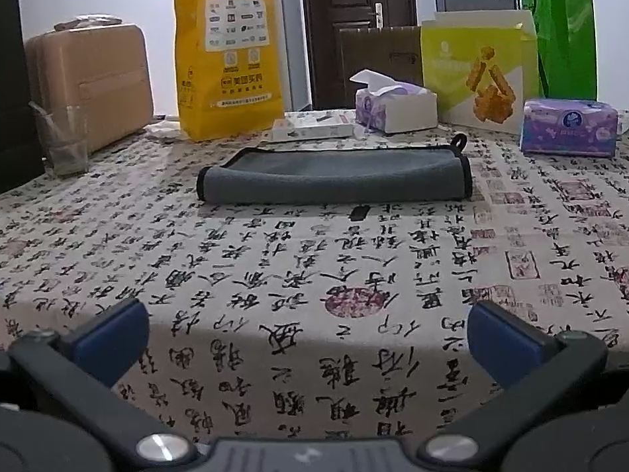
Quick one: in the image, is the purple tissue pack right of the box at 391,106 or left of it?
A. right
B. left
A
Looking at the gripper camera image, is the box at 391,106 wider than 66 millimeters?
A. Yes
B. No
A
